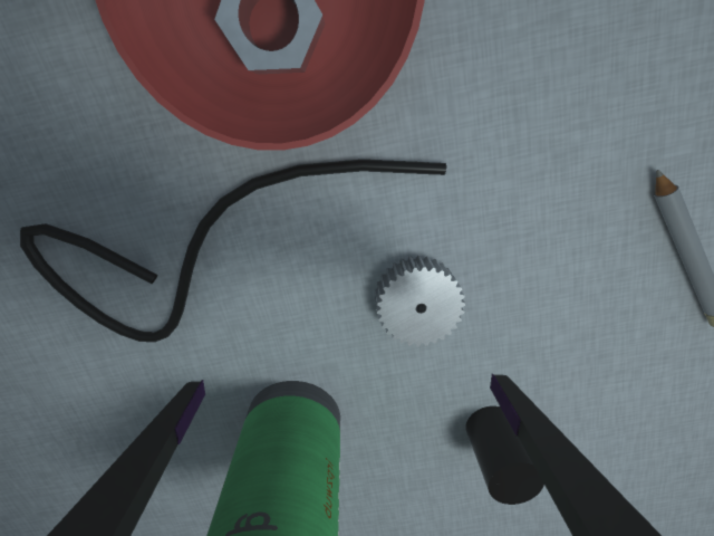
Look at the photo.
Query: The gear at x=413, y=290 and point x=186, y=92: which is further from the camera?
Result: the gear at x=413, y=290
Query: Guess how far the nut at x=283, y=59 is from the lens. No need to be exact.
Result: about 170 millimeters
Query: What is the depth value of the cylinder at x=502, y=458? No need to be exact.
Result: about 232 millimeters
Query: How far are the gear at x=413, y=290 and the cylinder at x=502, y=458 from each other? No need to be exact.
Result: about 113 millimeters
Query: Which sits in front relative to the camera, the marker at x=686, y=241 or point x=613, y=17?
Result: point x=613, y=17
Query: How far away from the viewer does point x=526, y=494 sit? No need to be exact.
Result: about 236 millimeters
